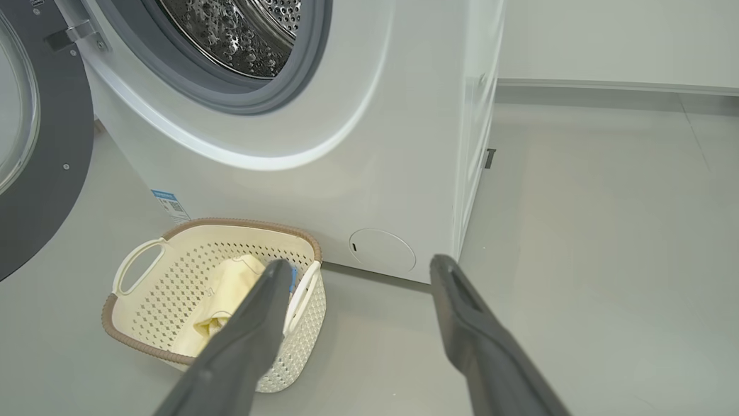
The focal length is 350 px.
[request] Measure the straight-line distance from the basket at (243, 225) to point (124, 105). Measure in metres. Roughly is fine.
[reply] 0.24 meters
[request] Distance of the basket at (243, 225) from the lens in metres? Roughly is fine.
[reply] 0.55 meters
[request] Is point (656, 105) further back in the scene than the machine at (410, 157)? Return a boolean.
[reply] true
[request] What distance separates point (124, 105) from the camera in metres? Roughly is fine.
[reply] 0.51 meters
